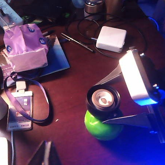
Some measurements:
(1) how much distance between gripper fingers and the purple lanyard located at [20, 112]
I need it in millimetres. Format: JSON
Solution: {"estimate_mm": 345}
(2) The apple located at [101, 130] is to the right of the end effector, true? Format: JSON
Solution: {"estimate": true}
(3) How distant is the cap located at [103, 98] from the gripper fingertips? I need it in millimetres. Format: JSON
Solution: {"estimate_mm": 241}
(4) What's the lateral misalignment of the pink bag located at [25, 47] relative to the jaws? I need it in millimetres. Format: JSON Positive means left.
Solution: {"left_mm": 93}
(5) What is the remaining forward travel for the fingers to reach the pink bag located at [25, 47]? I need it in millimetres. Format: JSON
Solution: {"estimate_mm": 351}
